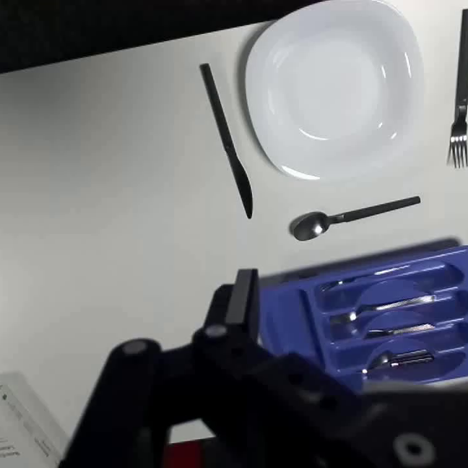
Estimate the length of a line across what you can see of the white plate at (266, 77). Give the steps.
Physical size ≈ 22.2 cm
Edge pixels: (246, 90), (423, 90)
Apparent size = 423 - 246 = 177 px
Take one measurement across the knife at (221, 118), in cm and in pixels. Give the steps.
Physical size ≈ 21.4 cm
Edge pixels: (203, 63), (252, 213)
Apparent size = √((252 - 203)² + (213 - 63)²) = 158 px
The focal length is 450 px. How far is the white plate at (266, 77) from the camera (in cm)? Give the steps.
Depth = focal length · physical size / apparent size = 450 · 22.2 / 177 = 56.4 cm
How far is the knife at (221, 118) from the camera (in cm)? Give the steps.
Depth = focal length · physical size / apparent size = 450 · 21.4 / 158 = 60.9 cm
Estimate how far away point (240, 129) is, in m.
0.591
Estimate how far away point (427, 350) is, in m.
0.804
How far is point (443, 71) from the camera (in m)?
0.560
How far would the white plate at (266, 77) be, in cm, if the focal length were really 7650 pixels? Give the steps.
Depth = focal length · physical size / apparent size = 7650 · 22.2 / 177 = 959.5 cm
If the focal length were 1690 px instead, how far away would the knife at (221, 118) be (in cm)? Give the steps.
Depth = focal length · physical size / apparent size = 1690 · 21.4 / 158 = 228.9 cm
